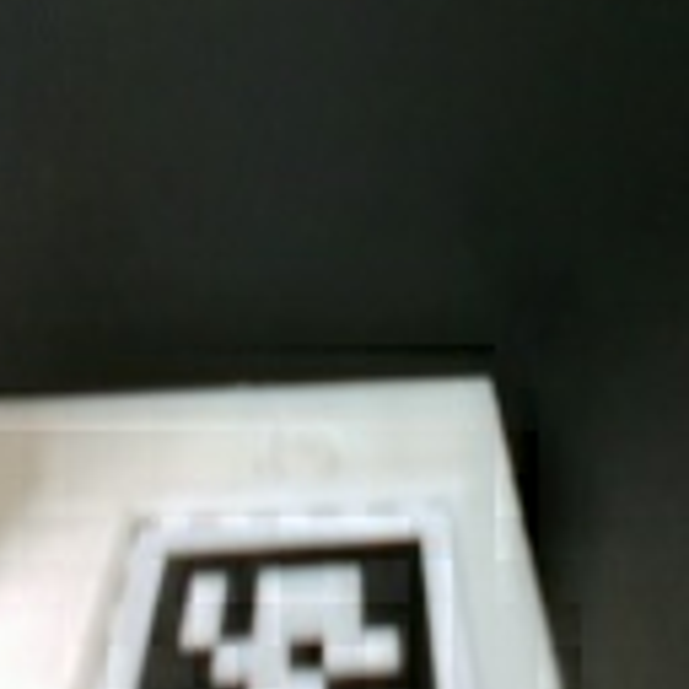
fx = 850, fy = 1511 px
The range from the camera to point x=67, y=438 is 8 centimetres.
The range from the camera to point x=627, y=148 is 8 centimetres.
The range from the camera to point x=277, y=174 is 8 centimetres.
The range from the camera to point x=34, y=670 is 6 centimetres.
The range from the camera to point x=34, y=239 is 9 centimetres.
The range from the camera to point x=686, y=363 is 9 centimetres.
